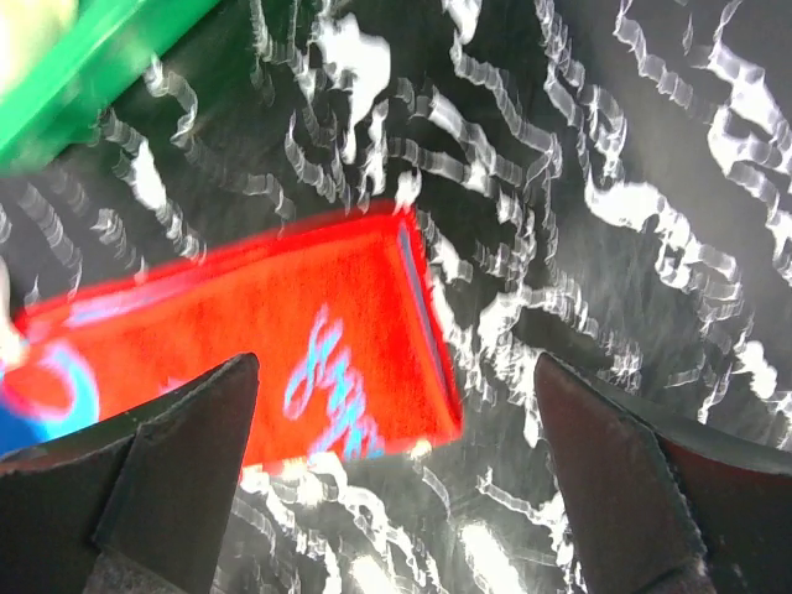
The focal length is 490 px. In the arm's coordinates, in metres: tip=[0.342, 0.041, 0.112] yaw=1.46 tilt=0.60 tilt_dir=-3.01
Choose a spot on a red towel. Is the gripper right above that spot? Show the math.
Red towel: pixel (328, 300)
Spot straight below the gripper: (431, 283)
Offset right in the image ≈ -0.052 m
Offset up in the image ≈ -0.009 m
Image right, in the arm's axes = (cos(yaw), sin(yaw)) = (cos(1.46), sin(1.46)) = (0.111, 0.994)
Image up, in the arm's axes = (-sin(yaw), cos(yaw)) = (-0.994, 0.111)
Move = offset right · image right + offset up · image up = -0.052 · (0.111, 0.994) + (-0.009) · (-0.994, 0.111) = (0.003, -0.053) m
Target = tip + move = (0.342, 0.041) + (0.003, -0.053) = (0.345, -0.012) m
Length of the move = √(0.003² + (-0.053)²) = 0.053 m
Lined up (within 0.02 m)? 0.053 ≥ 0.02, so no
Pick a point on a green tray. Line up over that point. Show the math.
Green tray: pixel (47, 114)
Spot straight below the gripper: (431, 283)
Offset right in the image ≈ -0.138 m
Offset up in the image ≈ 0.079 m
Image right, in the arm's axes = (cos(yaw), sin(yaw)) = (cos(1.46), sin(1.46)) = (0.111, 0.994)
Image up, in the arm's axes = (-sin(yaw), cos(yaw)) = (-0.994, 0.111)
Move = offset right · image right + offset up · image up = -0.138 · (0.111, 0.994) + 0.079 · (-0.994, 0.111) = (-0.094, -0.128) m
Target = tip + move = (0.342, 0.041) + (-0.094, -0.128) = (0.248, -0.087) m
Length of the move = √((-0.094)² + (-0.128)²) = 0.159 m
Already lined up (within 0.02 m)? 0.159 ≥ 0.02, so no
